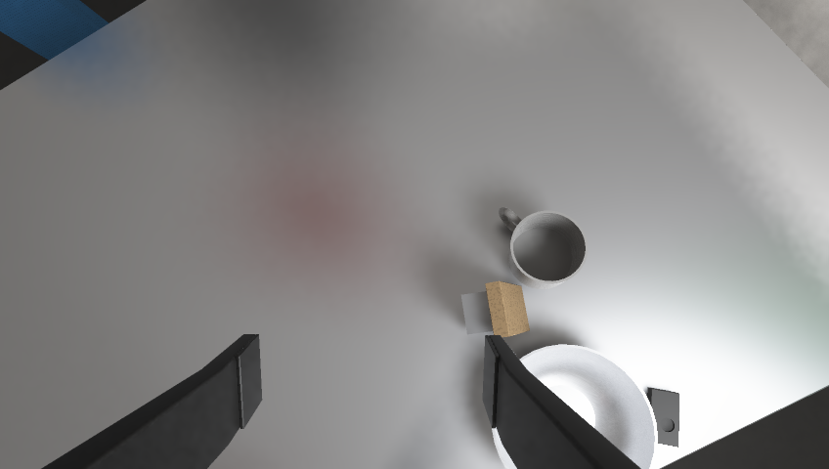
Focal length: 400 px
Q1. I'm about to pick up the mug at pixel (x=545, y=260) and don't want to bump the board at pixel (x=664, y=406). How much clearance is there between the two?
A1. 16.4 cm

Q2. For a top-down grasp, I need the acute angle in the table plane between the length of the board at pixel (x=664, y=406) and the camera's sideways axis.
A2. 81 deg

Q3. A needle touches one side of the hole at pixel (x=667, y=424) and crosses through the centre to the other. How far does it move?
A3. 1.6 cm

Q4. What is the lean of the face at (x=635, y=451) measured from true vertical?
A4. 32 deg

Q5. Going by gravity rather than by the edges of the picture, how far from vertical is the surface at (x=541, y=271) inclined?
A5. 90 deg

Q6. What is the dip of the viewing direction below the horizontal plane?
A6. 74 deg

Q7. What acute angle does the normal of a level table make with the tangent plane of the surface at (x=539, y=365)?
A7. 43 deg

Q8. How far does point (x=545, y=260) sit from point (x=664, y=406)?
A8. 22.5 cm

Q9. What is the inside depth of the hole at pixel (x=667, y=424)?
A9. 0.4 cm

